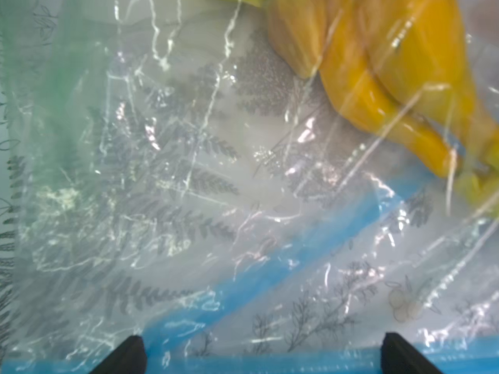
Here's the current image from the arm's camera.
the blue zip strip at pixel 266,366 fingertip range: 2 cm.
